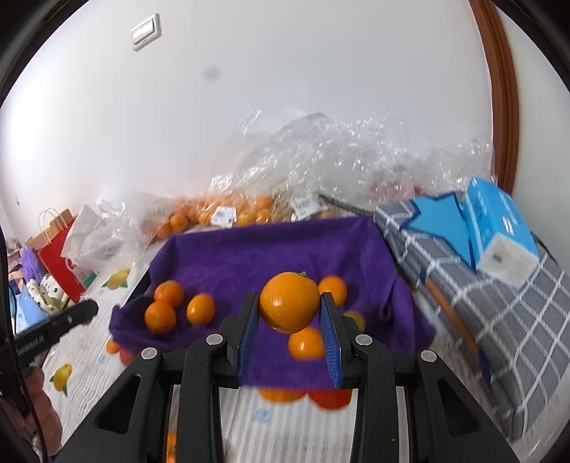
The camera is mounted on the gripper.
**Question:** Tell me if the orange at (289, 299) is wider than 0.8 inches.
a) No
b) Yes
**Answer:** b

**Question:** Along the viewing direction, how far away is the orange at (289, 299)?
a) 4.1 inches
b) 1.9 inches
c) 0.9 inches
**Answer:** a

